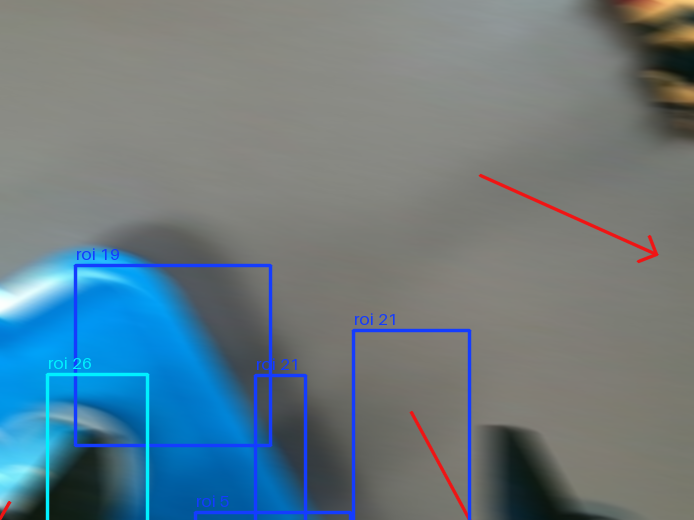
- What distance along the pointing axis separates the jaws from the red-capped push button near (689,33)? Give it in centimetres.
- 10.7 cm
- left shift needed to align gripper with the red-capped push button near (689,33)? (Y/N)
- N
